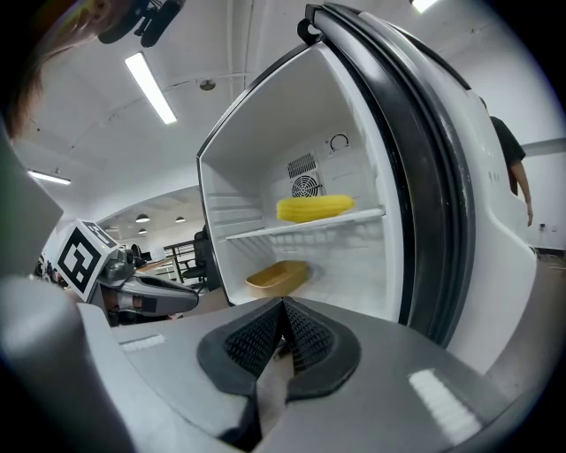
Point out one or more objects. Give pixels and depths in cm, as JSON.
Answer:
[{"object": "corn", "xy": [315, 209], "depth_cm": 23.7}]

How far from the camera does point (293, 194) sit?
15.89 inches

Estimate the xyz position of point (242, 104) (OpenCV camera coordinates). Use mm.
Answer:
(-76, -227, 192)

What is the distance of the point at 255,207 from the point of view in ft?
1.498

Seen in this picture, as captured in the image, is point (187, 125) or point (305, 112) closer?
point (305, 112)

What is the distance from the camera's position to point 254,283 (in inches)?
14.32

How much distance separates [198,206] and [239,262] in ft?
12.304

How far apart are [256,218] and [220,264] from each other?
0.627ft

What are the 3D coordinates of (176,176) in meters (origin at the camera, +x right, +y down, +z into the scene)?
(-2.486, -1.166, 2.515)

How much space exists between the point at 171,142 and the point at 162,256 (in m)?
2.502

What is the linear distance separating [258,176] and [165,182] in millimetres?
3443

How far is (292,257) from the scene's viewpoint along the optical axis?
44.5 cm

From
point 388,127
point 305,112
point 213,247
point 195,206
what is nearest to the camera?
point 388,127

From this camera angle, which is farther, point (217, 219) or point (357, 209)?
point (217, 219)

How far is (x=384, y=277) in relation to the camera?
0.265m

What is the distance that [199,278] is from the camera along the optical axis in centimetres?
235.0

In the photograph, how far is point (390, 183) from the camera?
0.309 ft

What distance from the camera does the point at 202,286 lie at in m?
2.253
